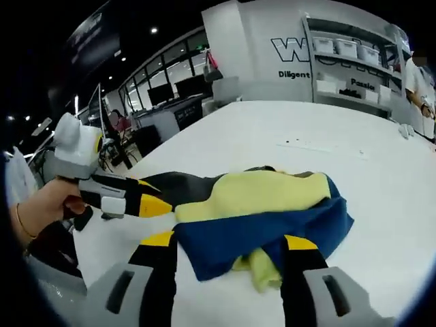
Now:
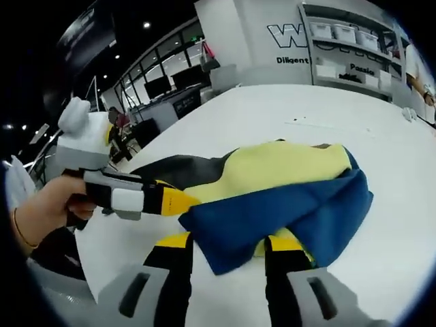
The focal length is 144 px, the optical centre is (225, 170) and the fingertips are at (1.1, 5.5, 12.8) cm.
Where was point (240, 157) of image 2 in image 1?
[227, 182]
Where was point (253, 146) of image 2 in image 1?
[240, 172]
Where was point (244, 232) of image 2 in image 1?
[225, 250]
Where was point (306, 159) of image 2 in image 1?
[287, 188]
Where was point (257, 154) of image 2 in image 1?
[243, 181]
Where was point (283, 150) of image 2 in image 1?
[266, 178]
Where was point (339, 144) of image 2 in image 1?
[322, 173]
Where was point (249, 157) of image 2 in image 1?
[236, 183]
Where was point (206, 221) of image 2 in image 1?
[193, 237]
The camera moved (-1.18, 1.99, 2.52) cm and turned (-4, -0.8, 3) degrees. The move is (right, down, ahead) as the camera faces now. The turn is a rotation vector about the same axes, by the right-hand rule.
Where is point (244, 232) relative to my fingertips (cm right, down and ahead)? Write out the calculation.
Same point in image 1: (225, 250)
Lens distortion: too large to triangulate
Estimated depth ≈ 11.9 cm
Right of the camera ≈ 1.7 cm
Down from the camera ≈ 5.5 cm
From the fingertips = (right, down, depth) - fingertips = (1.7, 5.5, 11.9) - (1.1, 5.5, 12.8) = (0.6, 0.0, -0.9) cm
Between the fingers? yes
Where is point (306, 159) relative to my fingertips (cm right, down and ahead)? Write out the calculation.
Same point in image 1: (287, 188)
Lens distortion: too large to triangulate
Estimated depth ≈ 13.6 cm
Right of the camera ≈ 8.6 cm
Down from the camera ≈ -1.2 cm
From the fingertips = (right, down, depth) - fingertips = (8.6, -1.2, 13.6) - (1.1, 5.5, 12.8) = (7.5, -6.7, 0.8) cm
Between the fingers? no
